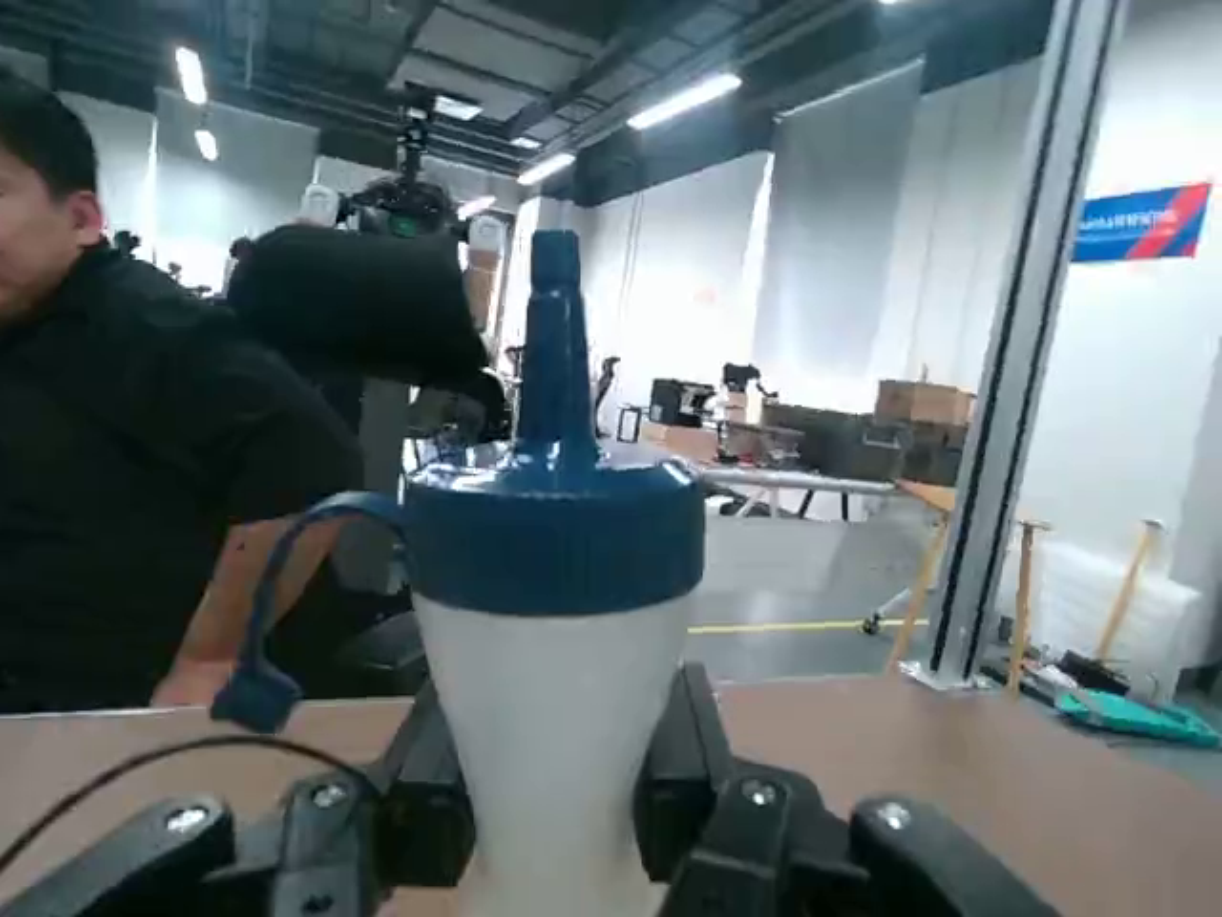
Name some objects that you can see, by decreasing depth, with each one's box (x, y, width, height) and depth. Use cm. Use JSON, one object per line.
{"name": "ceiling light", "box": [517, 153, 60, 32], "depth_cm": 576.0}
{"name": "ceiling light", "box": [435, 96, 48, 24], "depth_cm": 560.2}
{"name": "ceiling light", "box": [195, 128, 25, 34], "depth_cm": 536.6}
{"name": "ceiling light", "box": [176, 48, 32, 57], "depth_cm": 524.5}
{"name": "ceiling light", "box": [628, 75, 115, 55], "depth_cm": 458.4}
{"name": "blue red banner", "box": [1073, 183, 139, 79], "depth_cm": 297.3}
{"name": "cardboard box", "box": [874, 380, 102, 46], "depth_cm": 289.2}
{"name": "cardboard box", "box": [640, 420, 80, 44], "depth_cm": 240.2}
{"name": "black office chair", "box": [227, 225, 281, 472], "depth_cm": 103.6}
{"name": "metal post", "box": [907, 0, 221, 688], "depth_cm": 59.3}

